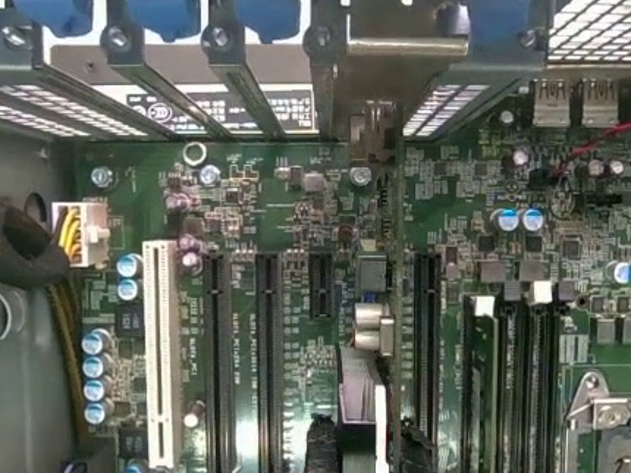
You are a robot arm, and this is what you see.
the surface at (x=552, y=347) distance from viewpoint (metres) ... 0.223
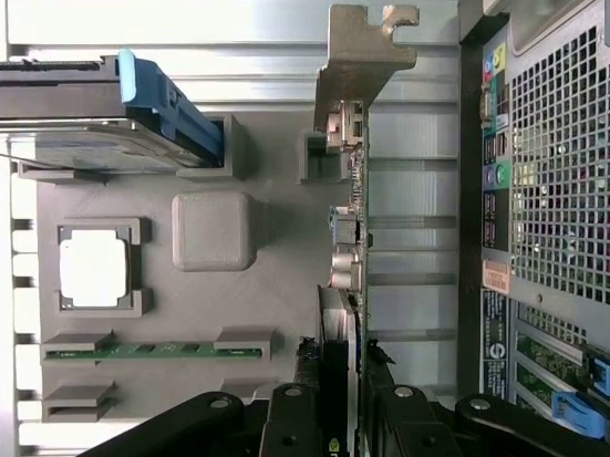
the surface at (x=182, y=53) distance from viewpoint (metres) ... 0.301
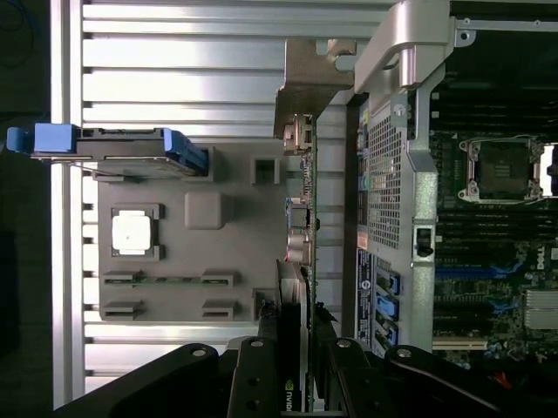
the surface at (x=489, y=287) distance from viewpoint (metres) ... 0.393
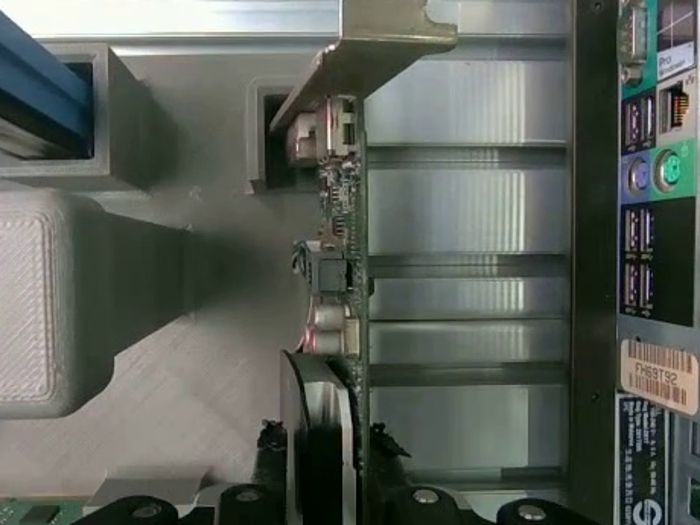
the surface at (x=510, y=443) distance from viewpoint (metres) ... 0.226
